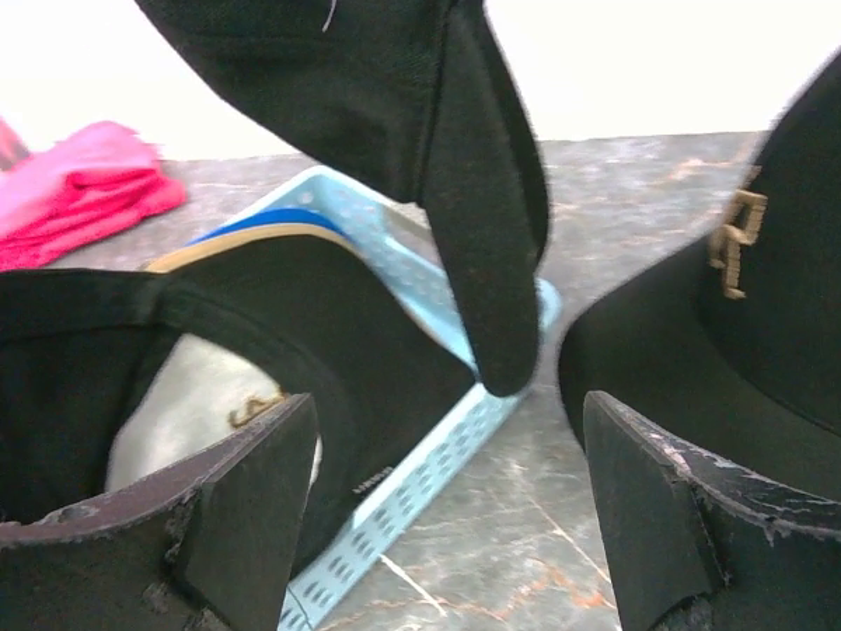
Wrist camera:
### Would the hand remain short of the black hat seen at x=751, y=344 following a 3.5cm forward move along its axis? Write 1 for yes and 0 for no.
1

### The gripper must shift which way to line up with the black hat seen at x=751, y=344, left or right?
right

